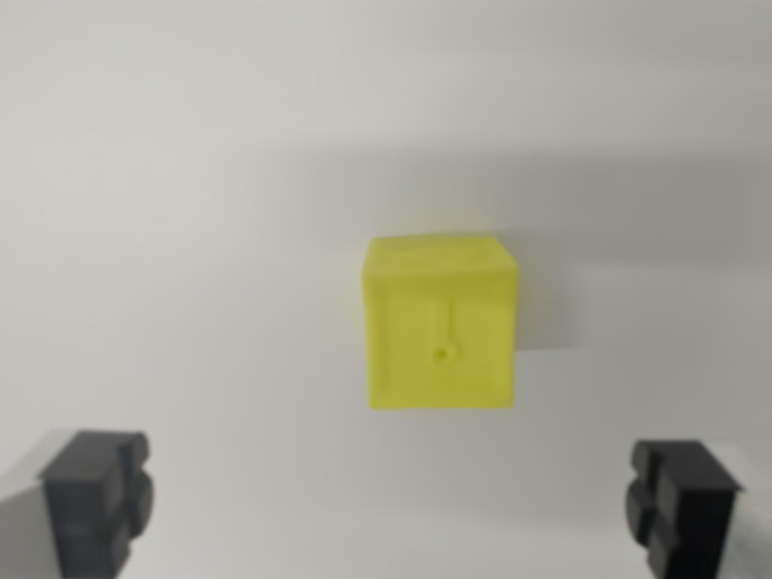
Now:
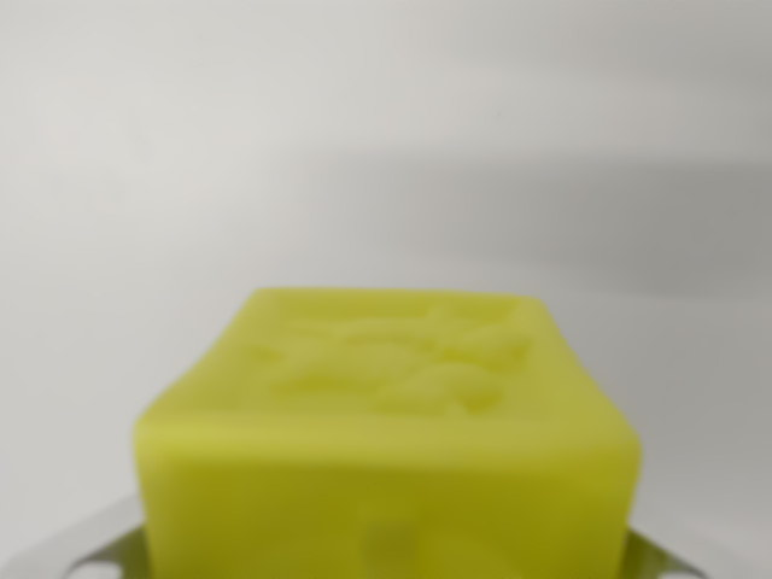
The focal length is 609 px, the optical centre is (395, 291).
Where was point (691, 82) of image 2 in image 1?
[745, 110]
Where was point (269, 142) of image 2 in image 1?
[293, 197]
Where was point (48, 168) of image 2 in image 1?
[56, 237]
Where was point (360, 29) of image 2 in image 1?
[386, 73]
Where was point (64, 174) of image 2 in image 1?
[74, 242]
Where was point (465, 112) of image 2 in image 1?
[502, 154]
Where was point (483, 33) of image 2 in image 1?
[519, 69]
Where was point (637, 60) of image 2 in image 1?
[686, 90]
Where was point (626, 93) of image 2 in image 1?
[676, 125]
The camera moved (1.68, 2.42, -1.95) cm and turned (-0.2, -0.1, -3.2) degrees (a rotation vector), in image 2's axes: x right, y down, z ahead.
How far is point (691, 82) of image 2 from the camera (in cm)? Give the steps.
In image 1: (745, 110)
Lens distortion: small
With the camera's turn undone = (745, 110) rotated by (0.2, 0.1, 3.2) degrees = (756, 127)
Parallax in x = 756 - 691 = 65 px
Pixels from centre = 756 - 395 = 361 px
Depth = (focal length × move right - pixels from centre × move ahead) / parallax = (609 × 1.68 - 361 × (-1.95)) / 65 = (1023.12 - (-703.95)) / 65 = 1727.07 / 65 = 26.6 cm
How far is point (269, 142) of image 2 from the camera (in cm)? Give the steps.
In image 1: (293, 197)
Lens distortion: small
With the camera's turn undone = (293, 197) rotated by (0.2, 0.1, 3.2) degrees = (300, 189)
Parallax in y = 189 - 142 = 47 px
Pixels from centre = 189 - 291 = -102 px
Depth = (focal length × move down - pixels from centre × move ahead) / parallax = (609 × 2.42 - (-102) × (-1.95)) / 47 = (1473.78 - 198.9) / 47 = 1274.88 / 47 = 27.1 cm
